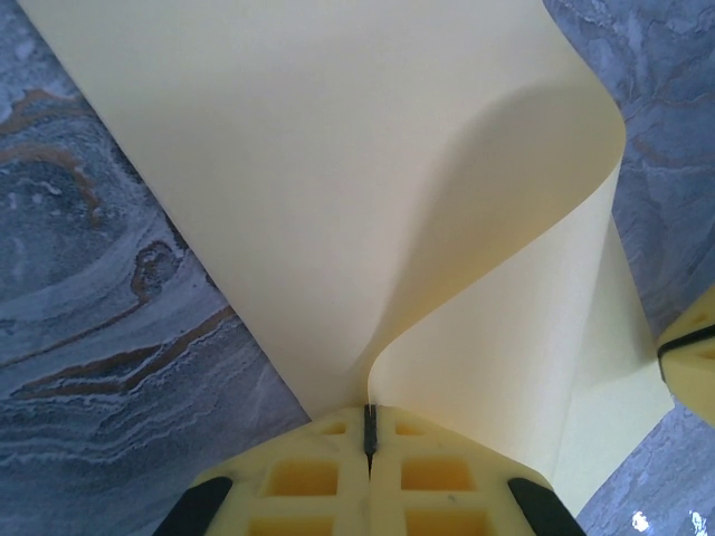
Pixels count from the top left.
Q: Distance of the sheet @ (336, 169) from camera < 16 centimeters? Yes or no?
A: yes
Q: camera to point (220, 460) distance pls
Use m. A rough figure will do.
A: ~0.08 meters
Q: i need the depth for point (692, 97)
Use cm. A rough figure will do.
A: ~13 centimeters
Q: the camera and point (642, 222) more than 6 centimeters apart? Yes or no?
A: yes
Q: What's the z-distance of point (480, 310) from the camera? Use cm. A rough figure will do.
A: ~10 centimeters
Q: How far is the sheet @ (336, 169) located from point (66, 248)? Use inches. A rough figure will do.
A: ~2 inches
